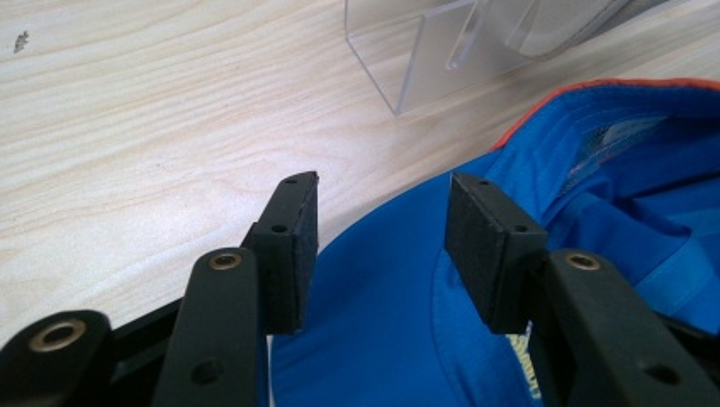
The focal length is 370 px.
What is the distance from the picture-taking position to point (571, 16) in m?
0.155

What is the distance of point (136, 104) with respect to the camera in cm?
19.6

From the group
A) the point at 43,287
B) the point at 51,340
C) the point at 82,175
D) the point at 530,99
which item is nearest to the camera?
the point at 51,340

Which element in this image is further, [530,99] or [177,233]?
[530,99]

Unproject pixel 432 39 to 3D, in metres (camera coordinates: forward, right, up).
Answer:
(0.162, 0.032, 0.072)

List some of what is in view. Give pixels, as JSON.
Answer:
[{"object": "clear plastic stand", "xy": [425, 65]}]

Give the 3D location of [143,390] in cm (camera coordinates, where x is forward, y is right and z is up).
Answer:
(6.2, -3.7, -3.2)

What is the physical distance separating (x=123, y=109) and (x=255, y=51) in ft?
0.257

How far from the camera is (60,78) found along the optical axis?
0.647 ft

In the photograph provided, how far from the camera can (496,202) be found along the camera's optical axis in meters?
0.089

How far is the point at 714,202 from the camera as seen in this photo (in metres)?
0.169

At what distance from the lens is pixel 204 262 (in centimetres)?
7.3

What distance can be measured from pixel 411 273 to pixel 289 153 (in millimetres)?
88

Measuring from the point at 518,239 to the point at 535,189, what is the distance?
111 millimetres

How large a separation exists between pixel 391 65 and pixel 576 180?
12.1 cm

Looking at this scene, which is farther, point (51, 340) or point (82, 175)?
point (82, 175)

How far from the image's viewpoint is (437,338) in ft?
0.527

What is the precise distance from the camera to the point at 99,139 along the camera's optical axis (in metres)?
0.186
